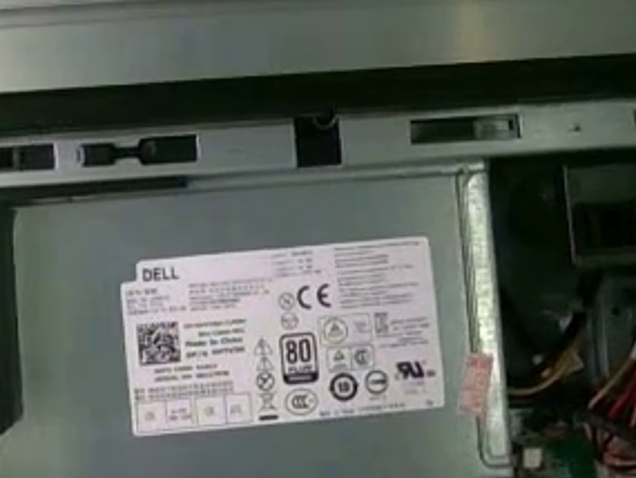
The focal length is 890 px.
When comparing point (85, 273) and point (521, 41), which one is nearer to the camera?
point (85, 273)

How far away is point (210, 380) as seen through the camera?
215 millimetres

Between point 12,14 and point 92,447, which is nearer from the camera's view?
point 92,447

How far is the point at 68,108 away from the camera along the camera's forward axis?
20.0 centimetres

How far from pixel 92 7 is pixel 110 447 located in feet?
0.727

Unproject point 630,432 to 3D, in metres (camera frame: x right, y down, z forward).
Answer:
(0.110, 0.069, 0.342)

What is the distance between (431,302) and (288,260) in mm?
37

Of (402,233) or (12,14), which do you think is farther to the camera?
(12,14)

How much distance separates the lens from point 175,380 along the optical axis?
213mm

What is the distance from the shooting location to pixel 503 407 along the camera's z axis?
0.229 metres

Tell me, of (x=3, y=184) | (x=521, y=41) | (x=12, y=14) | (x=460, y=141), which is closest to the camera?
(x=3, y=184)

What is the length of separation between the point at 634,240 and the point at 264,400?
104 mm

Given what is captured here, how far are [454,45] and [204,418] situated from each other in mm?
239

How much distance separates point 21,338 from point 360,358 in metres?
0.083

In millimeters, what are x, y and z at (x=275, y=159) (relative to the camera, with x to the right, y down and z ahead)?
(-10, -19, 211)

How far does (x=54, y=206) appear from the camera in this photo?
8.16 inches

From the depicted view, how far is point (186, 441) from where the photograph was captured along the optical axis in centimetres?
21.3

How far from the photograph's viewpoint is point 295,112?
0.211m

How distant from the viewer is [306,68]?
1.259 ft

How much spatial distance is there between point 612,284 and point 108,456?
243 millimetres

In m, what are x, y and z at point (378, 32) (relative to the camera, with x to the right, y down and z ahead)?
(0.025, -0.090, 0.391)

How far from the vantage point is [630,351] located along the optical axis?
0.369m

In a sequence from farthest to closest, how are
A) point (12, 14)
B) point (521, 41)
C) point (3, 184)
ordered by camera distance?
point (521, 41), point (12, 14), point (3, 184)
